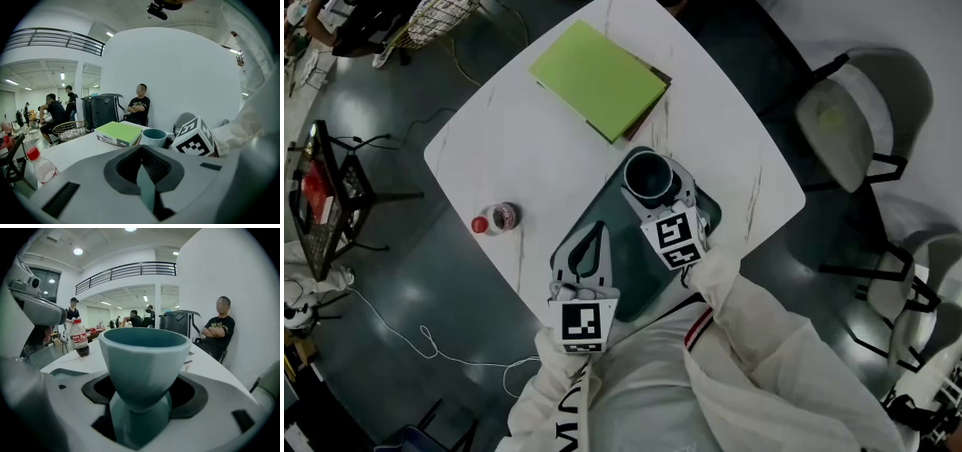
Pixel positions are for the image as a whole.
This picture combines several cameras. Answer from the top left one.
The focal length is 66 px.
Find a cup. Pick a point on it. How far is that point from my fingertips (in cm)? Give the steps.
Where the fingertips would meet: pixel (144, 142), depth ≈ 11.0 cm
Cup: pixel (153, 136), depth ≈ 23.7 cm
Ahead = object depth - fingertip depth = 23.7 - 11.0 = 12.7 cm
Right of the fingertips ≈ 4.2 cm
Down from the fingertips ≈ 4.0 cm
Total distance = √(ahead² + right² + down²) = √(12.7² + 4.2² + 4.0²) = 14.0 cm
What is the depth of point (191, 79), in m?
0.895
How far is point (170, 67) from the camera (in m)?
1.030
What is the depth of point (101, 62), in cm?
214.3
